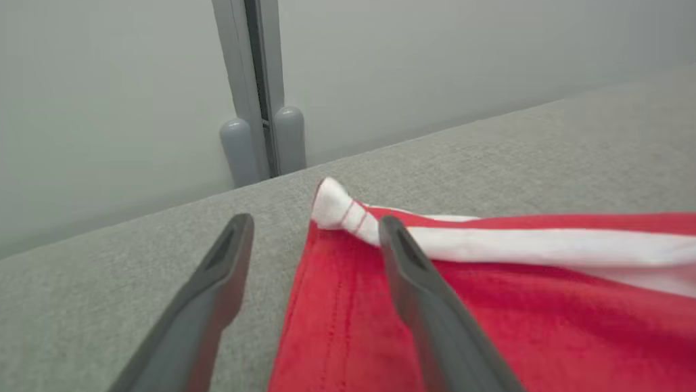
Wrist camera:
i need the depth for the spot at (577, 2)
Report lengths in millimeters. 481 mm.
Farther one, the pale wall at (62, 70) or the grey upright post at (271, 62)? The grey upright post.
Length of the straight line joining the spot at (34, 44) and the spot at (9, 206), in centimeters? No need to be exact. 20 cm.
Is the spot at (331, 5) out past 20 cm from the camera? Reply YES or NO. YES.
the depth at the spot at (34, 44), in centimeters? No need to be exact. 26 cm.
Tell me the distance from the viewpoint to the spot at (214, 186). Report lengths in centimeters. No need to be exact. 45 cm.
